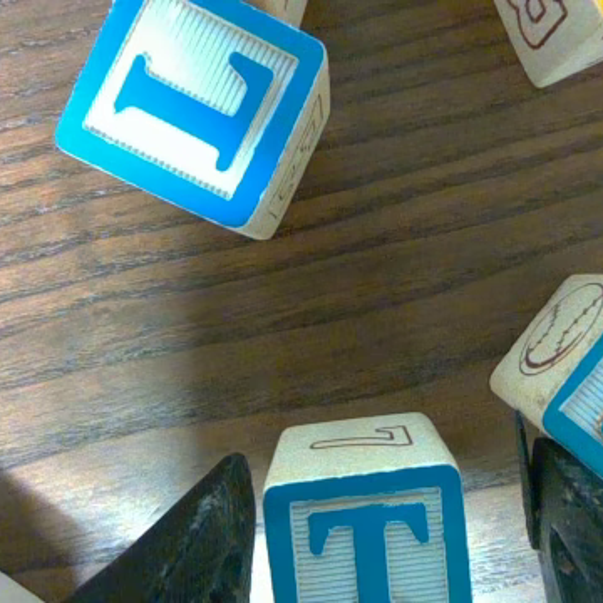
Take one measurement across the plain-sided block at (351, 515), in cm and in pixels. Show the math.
Actual size ≈ 2.9 cm
Endpoints: (267, 523), (462, 505)
Size in pixels = sqrt((462 - 267)^2 + (523 - 505)^2) = 196 px
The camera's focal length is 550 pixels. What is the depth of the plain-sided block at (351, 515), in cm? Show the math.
Distance from the camera = focal length * actual size / size in pixels = 550 * 2.9 / 196 = 8.1 cm
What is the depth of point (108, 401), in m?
0.108
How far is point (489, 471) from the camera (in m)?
0.115
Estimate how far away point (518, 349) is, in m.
0.110
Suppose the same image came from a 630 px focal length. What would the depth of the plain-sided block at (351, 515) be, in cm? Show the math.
Distance from the camera = focal length * actual size / size in pixels = 630 * 2.9 / 196 = 9.3 cm
